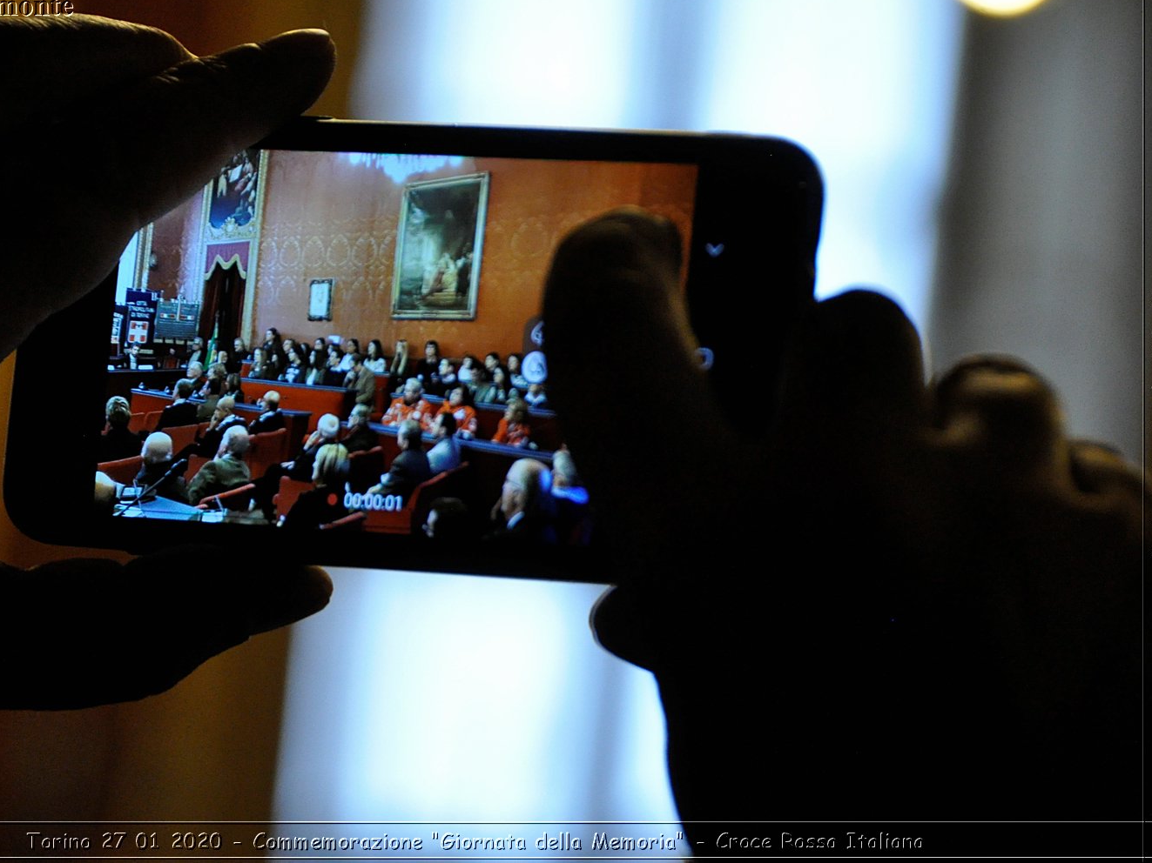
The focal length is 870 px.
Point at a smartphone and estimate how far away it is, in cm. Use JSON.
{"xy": [387, 320], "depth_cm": 15.1}
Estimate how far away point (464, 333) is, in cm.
15.0
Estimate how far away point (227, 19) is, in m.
0.180
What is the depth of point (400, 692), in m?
0.190
